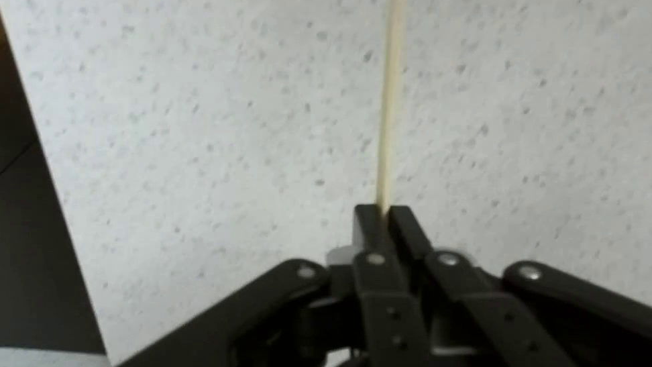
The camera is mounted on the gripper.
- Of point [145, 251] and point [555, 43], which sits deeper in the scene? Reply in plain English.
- Farther: point [145, 251]
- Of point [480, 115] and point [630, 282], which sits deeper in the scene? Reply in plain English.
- Farther: point [630, 282]
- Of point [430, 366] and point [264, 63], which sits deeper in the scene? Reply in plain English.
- Farther: point [264, 63]
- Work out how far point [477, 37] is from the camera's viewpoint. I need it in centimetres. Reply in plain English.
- The camera is 20.3 centimetres from point [477, 37].
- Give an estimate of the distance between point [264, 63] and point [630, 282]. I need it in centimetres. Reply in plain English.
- My estimate is 23.4 centimetres.
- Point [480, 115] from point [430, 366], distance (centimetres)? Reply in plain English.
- Best guess: 16.0 centimetres.
